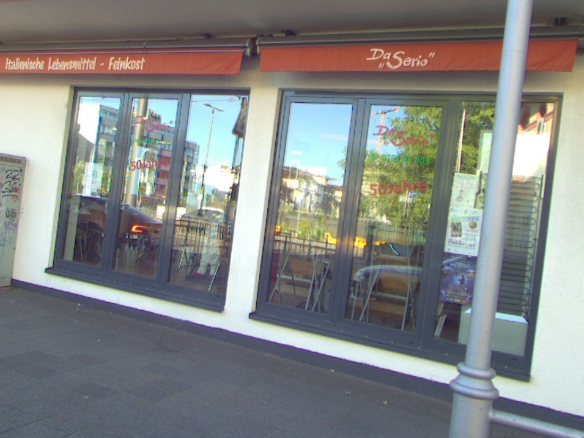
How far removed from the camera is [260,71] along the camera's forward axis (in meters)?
6.54

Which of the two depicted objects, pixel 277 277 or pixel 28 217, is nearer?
pixel 277 277

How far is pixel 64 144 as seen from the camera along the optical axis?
764 centimetres

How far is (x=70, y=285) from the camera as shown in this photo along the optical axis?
24.4ft

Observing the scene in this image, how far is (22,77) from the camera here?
313 inches

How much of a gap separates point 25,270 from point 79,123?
80.4 inches

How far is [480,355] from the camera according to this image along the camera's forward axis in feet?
18.4

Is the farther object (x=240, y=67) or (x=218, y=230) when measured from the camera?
(x=218, y=230)

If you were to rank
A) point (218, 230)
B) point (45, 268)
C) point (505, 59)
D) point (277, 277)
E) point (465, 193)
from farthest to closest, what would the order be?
point (218, 230) > point (45, 268) > point (277, 277) > point (465, 193) > point (505, 59)

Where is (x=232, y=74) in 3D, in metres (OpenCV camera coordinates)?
(-0.63, -1.45, 6.23)

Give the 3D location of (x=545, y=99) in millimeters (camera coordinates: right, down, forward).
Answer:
(2194, -1005, 5561)

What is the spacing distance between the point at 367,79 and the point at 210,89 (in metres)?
1.81

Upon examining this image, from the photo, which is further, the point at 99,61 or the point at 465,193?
the point at 99,61

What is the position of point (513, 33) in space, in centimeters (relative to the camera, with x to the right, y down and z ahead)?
(73, -59, 209)

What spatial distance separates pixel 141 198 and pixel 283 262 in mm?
7058

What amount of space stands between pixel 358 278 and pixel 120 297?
2.83 m

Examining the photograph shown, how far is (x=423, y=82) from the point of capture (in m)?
5.88

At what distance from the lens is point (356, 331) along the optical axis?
604 centimetres

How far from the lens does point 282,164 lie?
21.1 feet

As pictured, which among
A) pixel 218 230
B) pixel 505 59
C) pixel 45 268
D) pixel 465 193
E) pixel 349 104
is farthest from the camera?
pixel 218 230

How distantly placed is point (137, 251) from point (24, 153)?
477cm

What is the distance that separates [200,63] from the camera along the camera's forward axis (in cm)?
639

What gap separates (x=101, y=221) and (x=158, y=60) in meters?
3.26
